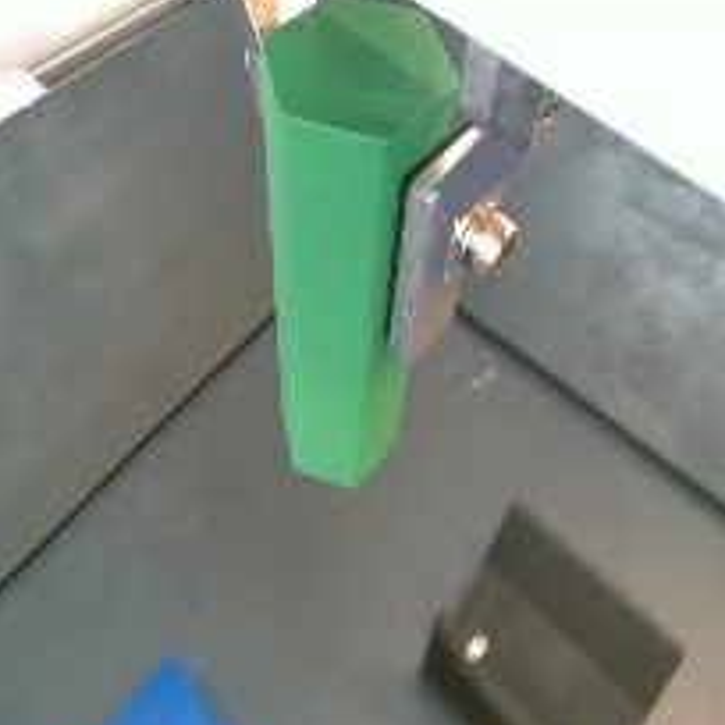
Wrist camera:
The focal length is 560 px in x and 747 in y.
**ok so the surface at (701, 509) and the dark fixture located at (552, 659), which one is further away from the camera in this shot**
The surface at (701, 509).

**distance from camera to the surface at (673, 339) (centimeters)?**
45.0 cm.

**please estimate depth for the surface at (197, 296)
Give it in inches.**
18.6 in.

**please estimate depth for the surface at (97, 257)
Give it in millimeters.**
423 mm.

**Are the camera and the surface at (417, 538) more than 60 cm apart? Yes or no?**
No.

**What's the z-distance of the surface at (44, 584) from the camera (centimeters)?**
38.7 cm.

